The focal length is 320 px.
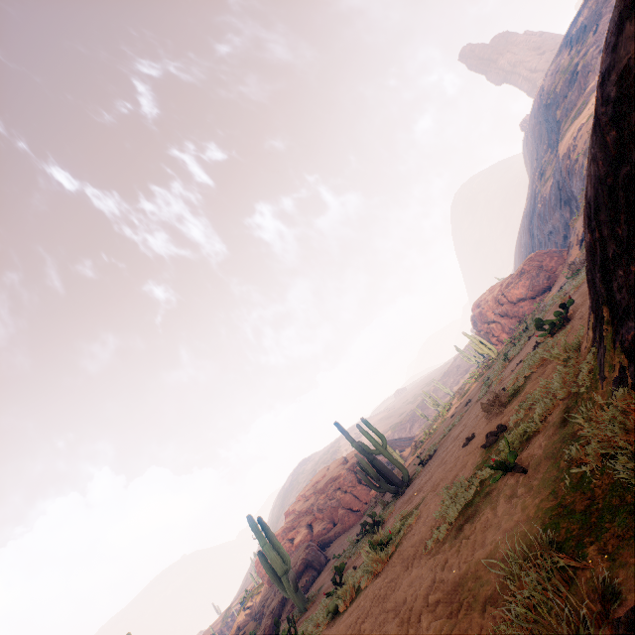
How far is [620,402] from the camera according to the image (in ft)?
7.22

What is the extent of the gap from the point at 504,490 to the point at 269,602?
1984 cm

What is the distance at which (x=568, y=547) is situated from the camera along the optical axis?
1980mm

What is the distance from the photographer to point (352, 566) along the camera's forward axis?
9.65 meters

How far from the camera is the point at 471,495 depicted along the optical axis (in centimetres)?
449

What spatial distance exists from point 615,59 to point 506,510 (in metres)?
3.97

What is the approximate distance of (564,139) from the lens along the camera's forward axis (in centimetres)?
4344

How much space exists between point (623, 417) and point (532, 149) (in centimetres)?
8939

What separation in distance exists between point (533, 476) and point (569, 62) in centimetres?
7828

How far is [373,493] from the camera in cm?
2170

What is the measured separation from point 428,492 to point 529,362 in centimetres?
403

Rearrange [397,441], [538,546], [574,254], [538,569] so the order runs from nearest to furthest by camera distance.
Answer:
[538,569] < [538,546] < [574,254] < [397,441]

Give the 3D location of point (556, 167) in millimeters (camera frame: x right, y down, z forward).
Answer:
(33304, -20979, 44312)

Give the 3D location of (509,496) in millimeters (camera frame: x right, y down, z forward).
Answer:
(2046, 1908, 3383)

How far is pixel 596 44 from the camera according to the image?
4438cm

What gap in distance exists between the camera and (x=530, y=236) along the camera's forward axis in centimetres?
6056

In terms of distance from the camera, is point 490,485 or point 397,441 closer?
point 490,485

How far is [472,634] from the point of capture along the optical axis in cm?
216

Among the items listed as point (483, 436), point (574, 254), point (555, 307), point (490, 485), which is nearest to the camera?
point (490, 485)

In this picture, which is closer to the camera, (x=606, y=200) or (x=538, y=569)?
(x=538, y=569)

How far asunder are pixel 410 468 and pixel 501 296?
21740 mm

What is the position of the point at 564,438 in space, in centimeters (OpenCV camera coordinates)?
(246, 120, 316)

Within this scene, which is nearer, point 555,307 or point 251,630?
point 555,307
